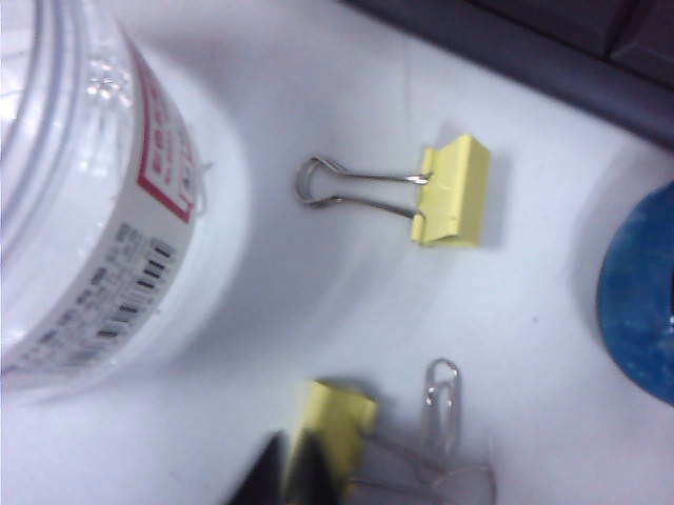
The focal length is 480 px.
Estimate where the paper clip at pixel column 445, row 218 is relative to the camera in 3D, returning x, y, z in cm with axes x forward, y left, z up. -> 11.4, -2.4, 0.8
